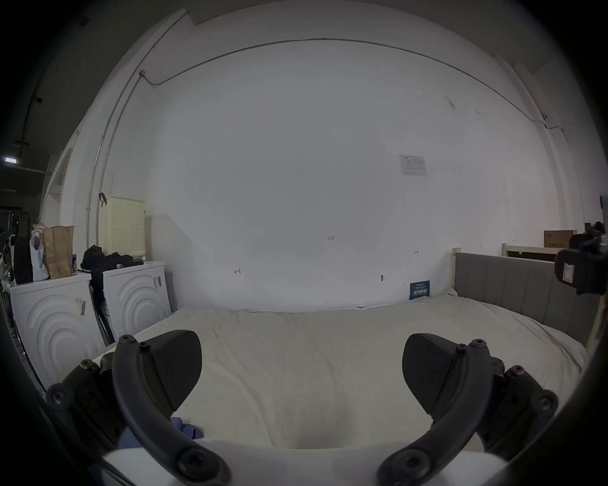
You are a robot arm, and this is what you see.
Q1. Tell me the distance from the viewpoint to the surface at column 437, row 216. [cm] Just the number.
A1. 108.4

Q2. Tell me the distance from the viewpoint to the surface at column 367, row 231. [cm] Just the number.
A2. 111.8

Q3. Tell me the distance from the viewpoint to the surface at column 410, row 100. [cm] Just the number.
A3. 106.2

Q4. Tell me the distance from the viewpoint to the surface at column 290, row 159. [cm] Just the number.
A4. 113.5

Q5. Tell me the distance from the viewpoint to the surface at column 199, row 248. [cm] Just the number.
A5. 118.8

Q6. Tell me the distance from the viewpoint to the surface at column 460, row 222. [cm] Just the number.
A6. 106.9

